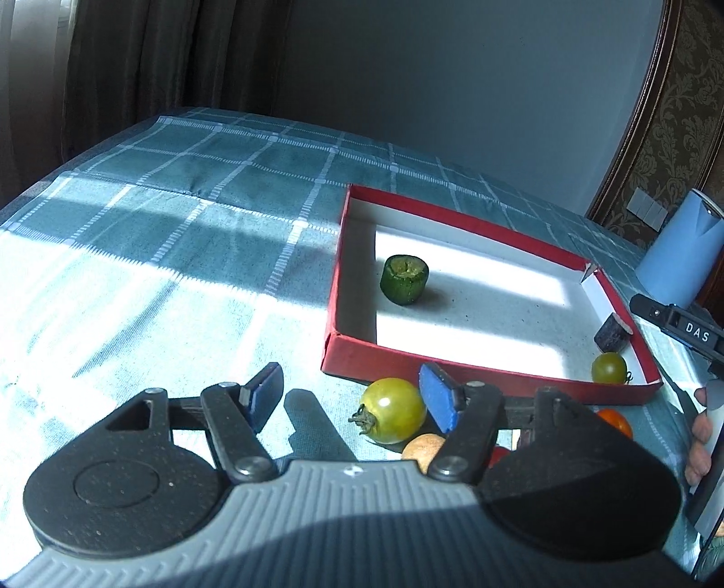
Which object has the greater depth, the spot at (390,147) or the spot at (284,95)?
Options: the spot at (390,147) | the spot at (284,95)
the spot at (284,95)
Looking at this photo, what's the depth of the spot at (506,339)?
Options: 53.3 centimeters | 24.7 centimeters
24.7 centimeters
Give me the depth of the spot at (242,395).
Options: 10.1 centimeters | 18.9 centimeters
10.1 centimeters
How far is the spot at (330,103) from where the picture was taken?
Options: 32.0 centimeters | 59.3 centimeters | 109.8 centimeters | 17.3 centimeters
109.8 centimeters
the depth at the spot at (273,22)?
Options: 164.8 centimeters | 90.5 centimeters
90.5 centimeters
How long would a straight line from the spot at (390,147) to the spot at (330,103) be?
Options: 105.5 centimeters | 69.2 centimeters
69.2 centimeters
